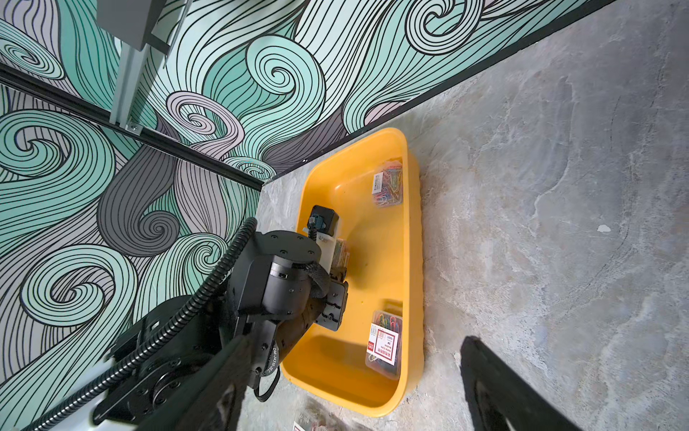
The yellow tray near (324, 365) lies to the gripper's left.
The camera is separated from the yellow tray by 15.2 inches.
